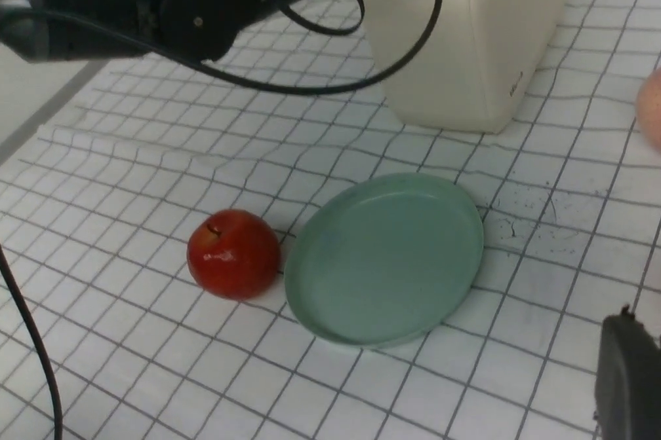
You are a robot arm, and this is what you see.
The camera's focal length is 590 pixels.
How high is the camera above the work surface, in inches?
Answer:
16.3 inches
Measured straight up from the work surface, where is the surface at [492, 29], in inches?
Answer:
4.9 inches
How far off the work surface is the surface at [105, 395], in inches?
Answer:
0.0 inches
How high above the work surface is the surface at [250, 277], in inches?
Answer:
1.3 inches
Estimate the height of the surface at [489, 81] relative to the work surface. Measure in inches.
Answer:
3.2 inches
